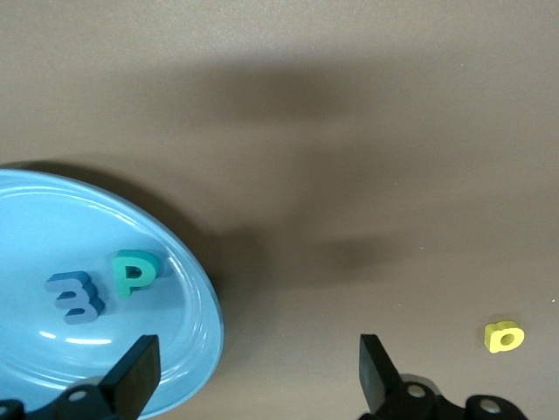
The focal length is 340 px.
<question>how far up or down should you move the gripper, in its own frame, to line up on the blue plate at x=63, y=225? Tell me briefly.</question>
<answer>It's 2.1 inches up in the gripper's frame.</answer>
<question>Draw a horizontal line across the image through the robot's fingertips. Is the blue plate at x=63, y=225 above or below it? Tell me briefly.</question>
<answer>The blue plate at x=63, y=225 appears above the robot's fingertips in the image.</answer>
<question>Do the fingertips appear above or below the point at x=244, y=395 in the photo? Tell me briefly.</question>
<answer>The fingertips appear above the point at x=244, y=395 in the photo.</answer>
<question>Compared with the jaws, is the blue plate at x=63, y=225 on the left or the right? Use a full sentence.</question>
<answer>To reach the blue plate at x=63, y=225, the hand has to go left.</answer>
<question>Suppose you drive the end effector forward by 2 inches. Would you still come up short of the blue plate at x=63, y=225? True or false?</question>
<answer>false</answer>
